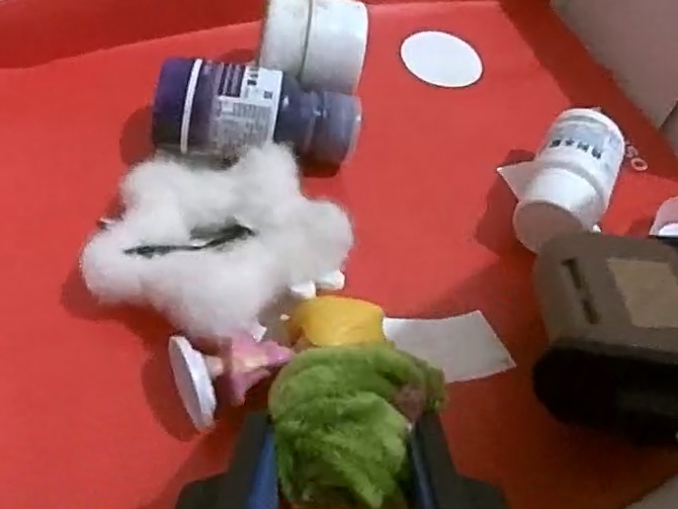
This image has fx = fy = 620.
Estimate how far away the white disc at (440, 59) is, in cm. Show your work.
Actual size: about 3.3 cm
Edge pixels: (401, 46), (482, 73)
Size in the image = sqrt((482 - 401)^2 + (73 - 46)^2) = 85 px
Distance = focal length * actual size / size in the image = 620 * 3.3 / 85 = 24.1 cm
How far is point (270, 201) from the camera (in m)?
0.15
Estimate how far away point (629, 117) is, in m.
0.23
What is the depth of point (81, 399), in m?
0.13
